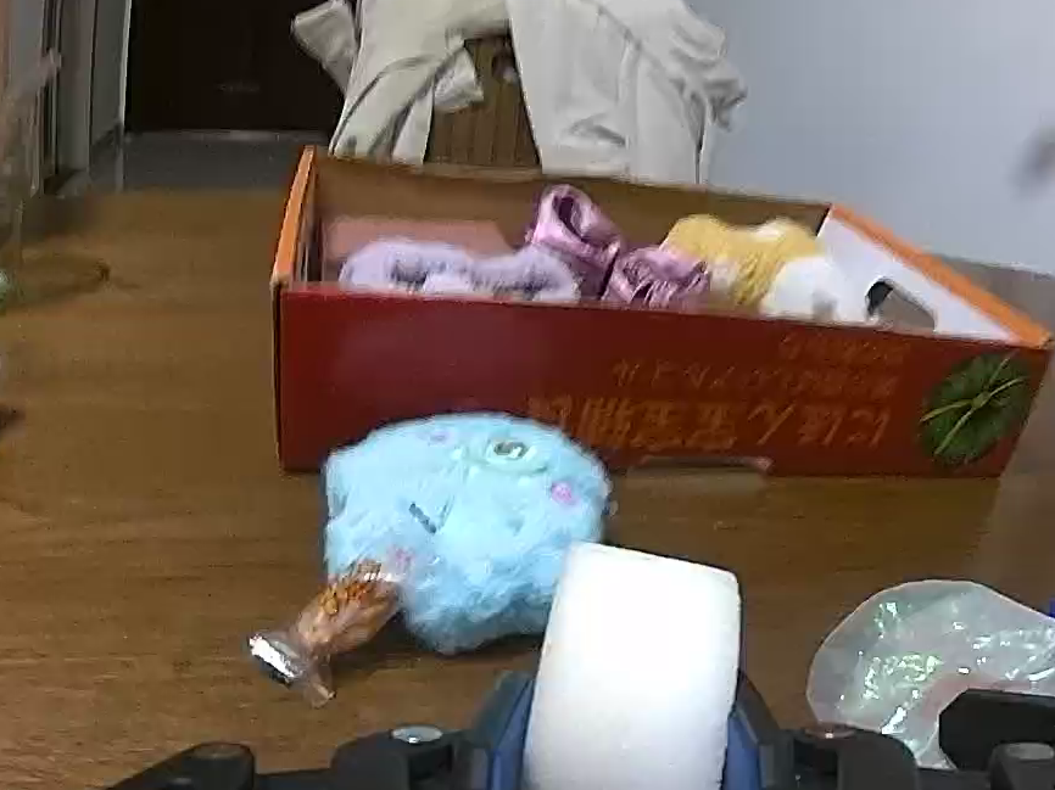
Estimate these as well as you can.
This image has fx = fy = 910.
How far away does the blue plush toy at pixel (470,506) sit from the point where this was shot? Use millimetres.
253
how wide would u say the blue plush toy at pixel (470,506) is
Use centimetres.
7.8
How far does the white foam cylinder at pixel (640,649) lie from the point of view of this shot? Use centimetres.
13.5
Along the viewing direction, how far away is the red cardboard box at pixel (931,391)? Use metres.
0.367
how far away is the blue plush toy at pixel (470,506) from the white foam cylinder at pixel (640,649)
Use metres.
0.128
